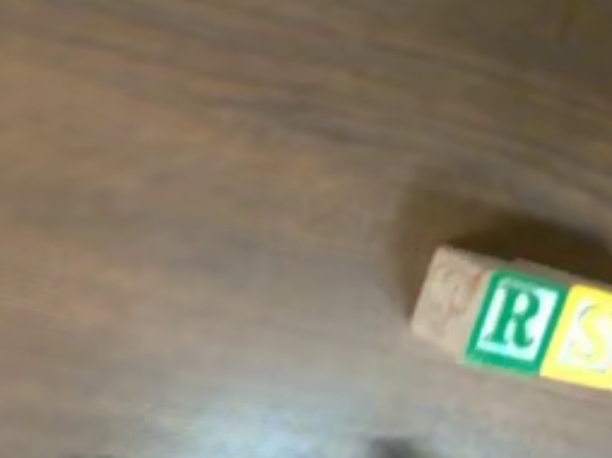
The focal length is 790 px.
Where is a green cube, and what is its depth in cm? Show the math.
Position in the image: (524, 302)
Endpoints: (501, 367), (532, 275)
Span in pixels = sqrt((532 - 501)^2 + (367 - 275)^2) = 97 px
Physical span ≈ 3.0 cm
Depth = focal length * physical span / span in pixels = 790 * 3.0 / 97 = 24.4 cm
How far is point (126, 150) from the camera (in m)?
0.224
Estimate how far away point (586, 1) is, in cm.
25.7
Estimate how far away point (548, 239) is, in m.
0.272
